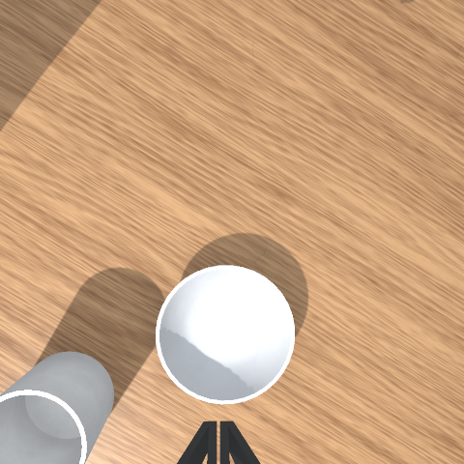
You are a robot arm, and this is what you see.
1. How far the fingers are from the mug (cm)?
Around 29.9 cm to the mug.
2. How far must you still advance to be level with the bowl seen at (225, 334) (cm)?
24.4 cm ahead.
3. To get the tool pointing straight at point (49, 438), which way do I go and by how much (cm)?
Adjust 13.7 cm to the left and 12.7 cm down.
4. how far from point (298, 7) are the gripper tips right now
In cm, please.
35.3 cm in a straight line.
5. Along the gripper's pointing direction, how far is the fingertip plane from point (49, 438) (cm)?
23.2 cm along the approach axis.
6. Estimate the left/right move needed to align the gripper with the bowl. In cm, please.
Looks like 0.6 cm to the right.
